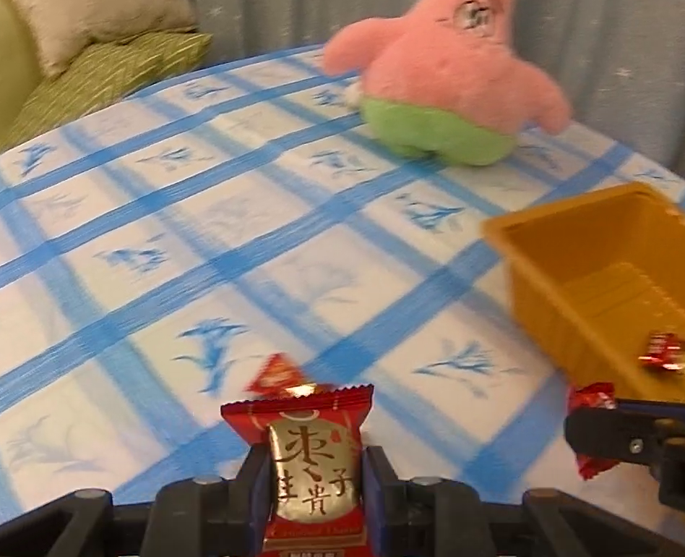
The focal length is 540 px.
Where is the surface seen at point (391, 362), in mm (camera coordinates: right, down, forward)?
(32, 53, 344)

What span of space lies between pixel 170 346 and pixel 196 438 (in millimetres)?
74

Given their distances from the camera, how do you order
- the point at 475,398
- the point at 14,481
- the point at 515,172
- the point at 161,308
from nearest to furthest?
1. the point at 14,481
2. the point at 475,398
3. the point at 161,308
4. the point at 515,172

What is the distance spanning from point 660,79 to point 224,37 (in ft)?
3.339

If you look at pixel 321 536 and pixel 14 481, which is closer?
pixel 321 536

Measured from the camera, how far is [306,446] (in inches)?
5.79

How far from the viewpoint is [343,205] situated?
0.472m

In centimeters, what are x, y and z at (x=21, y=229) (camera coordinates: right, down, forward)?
(-28.6, -4.9, 42.1)

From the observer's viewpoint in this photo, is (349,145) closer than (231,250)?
No

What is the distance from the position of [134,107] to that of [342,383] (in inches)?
18.64

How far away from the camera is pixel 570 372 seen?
32.9 cm

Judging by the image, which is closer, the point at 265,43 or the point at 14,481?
the point at 14,481

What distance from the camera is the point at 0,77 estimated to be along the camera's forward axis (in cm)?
105.7

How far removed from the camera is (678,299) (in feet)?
1.327

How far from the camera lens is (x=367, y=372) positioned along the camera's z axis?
33.6 centimetres

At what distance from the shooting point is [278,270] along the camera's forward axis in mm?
404

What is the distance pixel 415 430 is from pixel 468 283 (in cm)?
14.3

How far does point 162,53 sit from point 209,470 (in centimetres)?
105.8

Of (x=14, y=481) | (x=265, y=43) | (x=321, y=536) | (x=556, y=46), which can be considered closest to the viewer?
(x=321, y=536)

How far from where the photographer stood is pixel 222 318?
362mm

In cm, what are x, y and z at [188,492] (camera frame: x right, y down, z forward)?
(-2.9, 3.9, 9.2)

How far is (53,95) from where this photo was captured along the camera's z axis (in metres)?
1.023

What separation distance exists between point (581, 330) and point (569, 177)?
1.101ft
